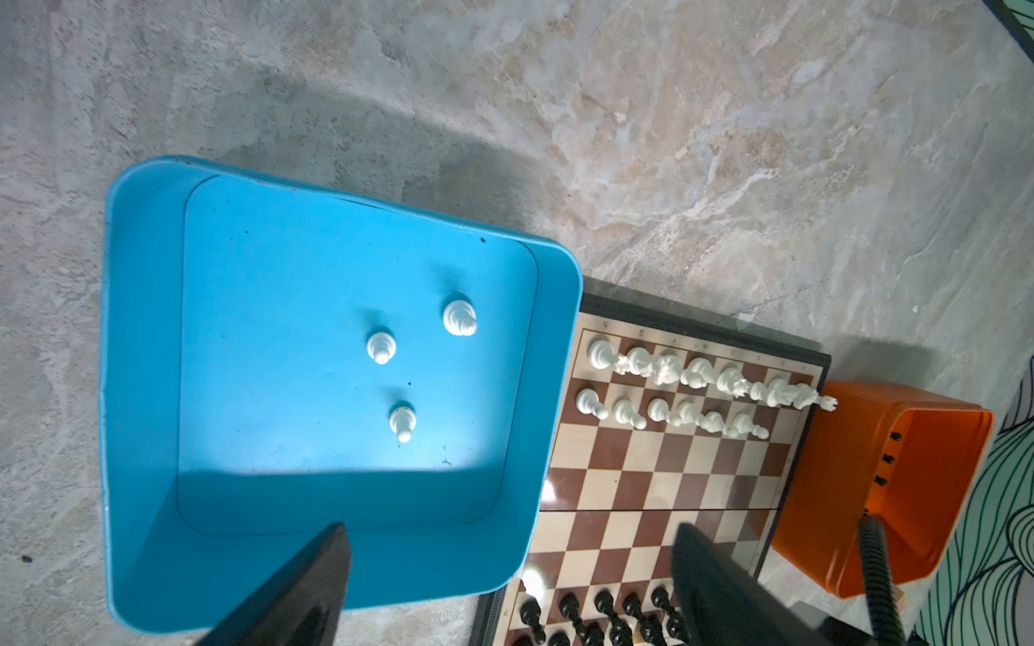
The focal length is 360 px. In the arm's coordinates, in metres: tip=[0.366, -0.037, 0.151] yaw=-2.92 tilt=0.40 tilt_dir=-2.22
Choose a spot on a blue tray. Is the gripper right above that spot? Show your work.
Blue tray: pixel (256, 272)
Spot straight below the gripper: (435, 373)
Offset right in the image ≈ -0.087 m
Offset up in the image ≈ 0.060 m
Image right, in the arm's axes = (cos(yaw), sin(yaw)) = (cos(-2.92), sin(-2.92)) = (-0.976, -0.220)
Image up, in the arm's axes = (-sin(yaw), cos(yaw)) = (0.220, -0.976)
Move = offset right · image right + offset up · image up = -0.087 · (-0.976, -0.220) + 0.060 · (0.220, -0.976) = (0.098, -0.039) m
Target = tip + move = (0.366, -0.037) + (0.098, -0.039) = (0.464, -0.076) m
Distance to move = √(0.098² + (-0.039)²) = 0.105 m
Lined up (within 0.02 m)? 0.105 ≥ 0.02, so no
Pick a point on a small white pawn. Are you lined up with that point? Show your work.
Small white pawn: pixel (590, 407)
Spot straight below the gripper: (435, 373)
Offset right in the image ≈ 0.095 m
Offset up in the image ≈ -0.024 m
Image right, in the arm's axes = (cos(yaw), sin(yaw)) = (cos(-2.92), sin(-2.92)) = (-0.976, -0.220)
Image up, in the arm's axes = (-sin(yaw), cos(yaw)) = (0.220, -0.976)
Move = offset right · image right + offset up · image up = 0.095 · (-0.976, -0.220) + (-0.024) · (0.220, -0.976) = (-0.098, 0.003) m
Target = tip + move = (0.366, -0.037) + (-0.098, 0.003) = (0.268, -0.034) m
Distance to move = √((-0.098)² + 0.003²) = 0.098 m
Lined up (within 0.02 m)? 0.098 ≥ 0.02, so no
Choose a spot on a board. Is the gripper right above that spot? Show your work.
Board: pixel (630, 483)
Spot straight below the gripper: (435, 373)
Offset right in the image ≈ 0.142 m
Offset up in the image ≈ -0.094 m
Image right, in the arm's axes = (cos(yaw), sin(yaw)) = (cos(-2.92), sin(-2.92)) = (-0.976, -0.220)
Image up, in the arm's axes = (-sin(yaw), cos(yaw)) = (0.220, -0.976)
Move = offset right · image right + offset up · image up = 0.142 · (-0.976, -0.220) + (-0.094) · (0.220, -0.976) = (-0.159, 0.061) m
Target = tip + move = (0.366, -0.037) + (-0.159, 0.061) = (0.207, 0.024) m
Distance to move = √((-0.159)² + 0.061²) = 0.170 m
Lined up (within 0.02 m)? 0.170 ≥ 0.02, so no
